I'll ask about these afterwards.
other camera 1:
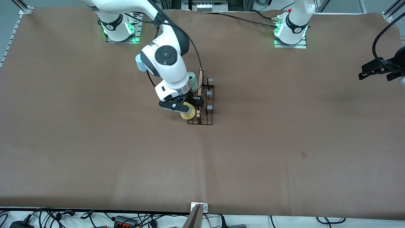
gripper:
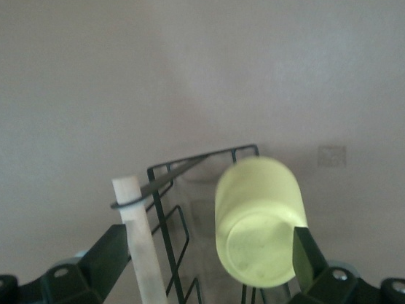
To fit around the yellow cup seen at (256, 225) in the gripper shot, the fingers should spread 5.7 centimetres.
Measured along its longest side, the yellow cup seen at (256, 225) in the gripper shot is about 9.4 centimetres.
